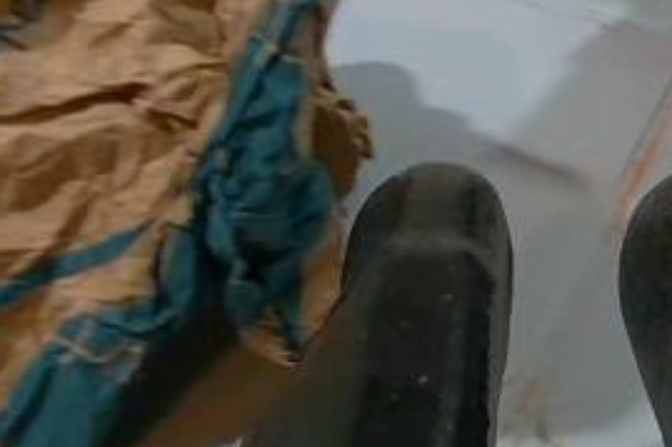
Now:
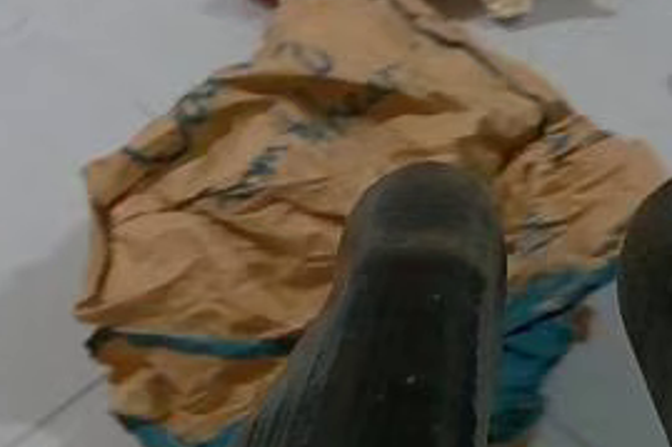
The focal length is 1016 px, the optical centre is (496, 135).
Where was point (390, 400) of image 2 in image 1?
on the gripper
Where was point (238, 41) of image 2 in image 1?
out of view
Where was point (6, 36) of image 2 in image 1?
out of view
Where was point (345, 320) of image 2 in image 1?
on the gripper
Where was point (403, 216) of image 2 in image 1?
on the gripper
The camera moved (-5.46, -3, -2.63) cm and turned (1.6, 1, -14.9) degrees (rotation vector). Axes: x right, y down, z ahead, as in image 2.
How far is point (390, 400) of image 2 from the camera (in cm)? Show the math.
Same point in image 1: it moves with the camera, so can't triangulate
Depth ≈ 6.2 cm
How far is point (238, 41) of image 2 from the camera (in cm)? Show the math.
Same point in image 1: out of view, so can't triangulate
Depth ≈ 28.5 cm
